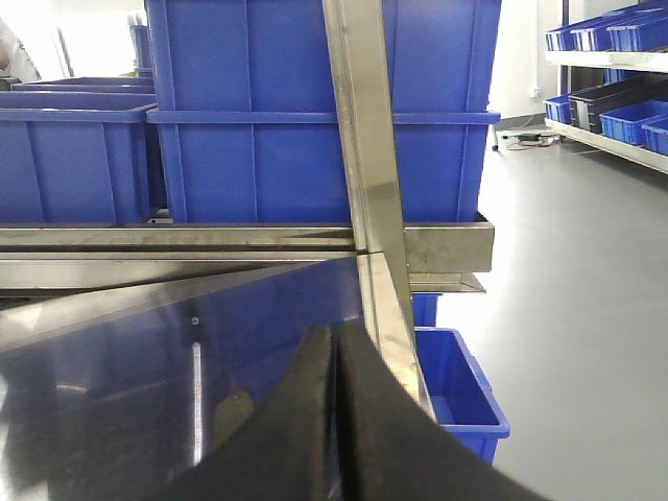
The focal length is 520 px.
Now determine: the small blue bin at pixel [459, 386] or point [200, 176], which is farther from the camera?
small blue bin at pixel [459, 386]
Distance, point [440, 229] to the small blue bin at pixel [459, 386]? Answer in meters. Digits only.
0.601
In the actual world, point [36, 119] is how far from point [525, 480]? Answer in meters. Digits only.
1.232
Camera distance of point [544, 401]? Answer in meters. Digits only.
1.456
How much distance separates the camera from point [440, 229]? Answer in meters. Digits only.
0.700
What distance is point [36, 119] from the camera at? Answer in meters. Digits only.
0.677
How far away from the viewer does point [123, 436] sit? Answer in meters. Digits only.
0.377
